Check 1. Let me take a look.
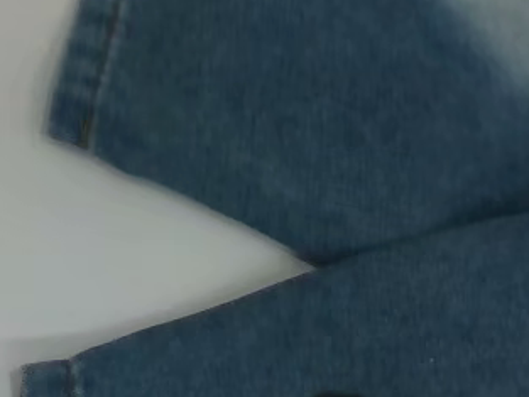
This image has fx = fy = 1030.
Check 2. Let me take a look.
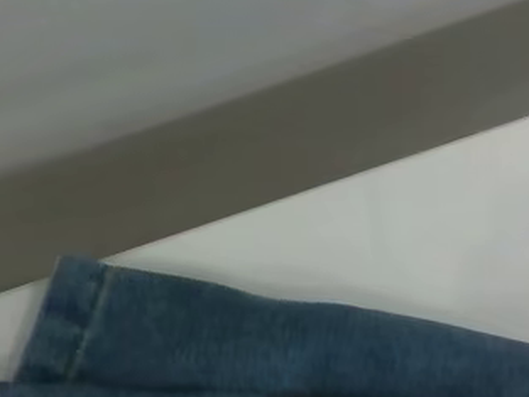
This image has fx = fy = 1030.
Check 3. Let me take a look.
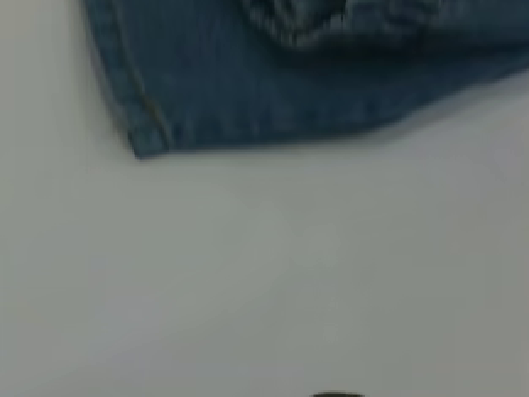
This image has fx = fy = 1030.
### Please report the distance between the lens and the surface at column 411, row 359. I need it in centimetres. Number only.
45.5

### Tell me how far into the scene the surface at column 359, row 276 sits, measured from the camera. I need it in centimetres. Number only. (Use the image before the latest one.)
34.3

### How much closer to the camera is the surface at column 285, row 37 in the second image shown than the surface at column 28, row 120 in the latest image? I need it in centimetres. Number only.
11.5

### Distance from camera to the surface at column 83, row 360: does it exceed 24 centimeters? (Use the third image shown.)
Yes.

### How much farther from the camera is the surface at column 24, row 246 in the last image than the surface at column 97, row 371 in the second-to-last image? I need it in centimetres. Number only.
15.3

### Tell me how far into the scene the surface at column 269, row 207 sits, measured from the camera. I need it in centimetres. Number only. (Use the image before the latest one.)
34.6

